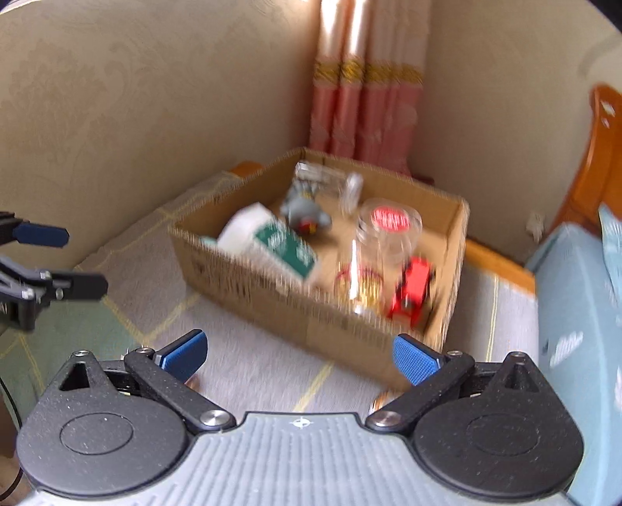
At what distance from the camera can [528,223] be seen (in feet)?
3.33

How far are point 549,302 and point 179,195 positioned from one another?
3.521 ft

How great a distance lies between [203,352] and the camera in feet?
0.39

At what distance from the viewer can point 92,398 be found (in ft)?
0.17

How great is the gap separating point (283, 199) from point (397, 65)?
595mm

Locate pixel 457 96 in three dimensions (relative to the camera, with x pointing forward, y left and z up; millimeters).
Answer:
(906, -633, 699)

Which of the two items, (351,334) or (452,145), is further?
(452,145)

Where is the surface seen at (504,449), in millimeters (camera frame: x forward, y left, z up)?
(37, -39, -35)

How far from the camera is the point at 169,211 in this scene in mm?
401

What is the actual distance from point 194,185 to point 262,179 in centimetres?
18.9

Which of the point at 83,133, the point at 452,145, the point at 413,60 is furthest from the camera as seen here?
the point at 452,145

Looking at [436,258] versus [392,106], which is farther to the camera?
[392,106]

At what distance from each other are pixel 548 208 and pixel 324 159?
46.73 inches

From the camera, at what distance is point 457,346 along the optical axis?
264 mm

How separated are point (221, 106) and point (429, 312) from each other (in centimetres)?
46.4

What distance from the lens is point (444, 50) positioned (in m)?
0.81

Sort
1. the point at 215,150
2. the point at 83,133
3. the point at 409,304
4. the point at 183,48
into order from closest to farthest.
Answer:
the point at 409,304
the point at 83,133
the point at 183,48
the point at 215,150

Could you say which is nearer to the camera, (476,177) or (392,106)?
(392,106)

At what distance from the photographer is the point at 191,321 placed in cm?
27.2

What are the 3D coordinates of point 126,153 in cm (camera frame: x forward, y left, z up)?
(33.3, 24.9, 16.1)

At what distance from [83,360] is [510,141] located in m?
1.35

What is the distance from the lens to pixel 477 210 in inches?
45.38

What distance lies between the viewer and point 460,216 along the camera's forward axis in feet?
1.07
